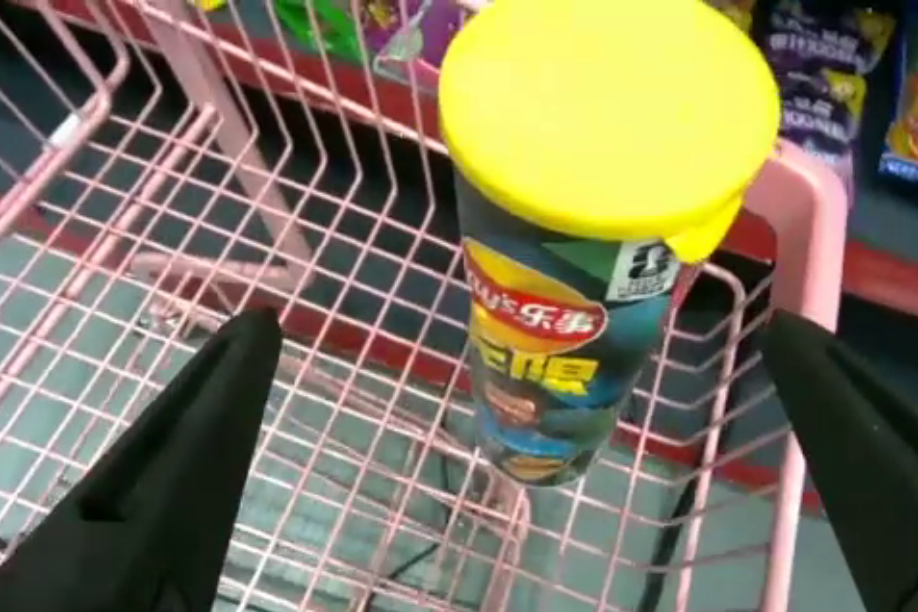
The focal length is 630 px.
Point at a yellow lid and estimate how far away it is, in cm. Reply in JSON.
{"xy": [609, 97], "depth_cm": 13.4}
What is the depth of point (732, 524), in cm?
92.1
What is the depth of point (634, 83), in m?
0.135
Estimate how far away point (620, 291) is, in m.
0.147
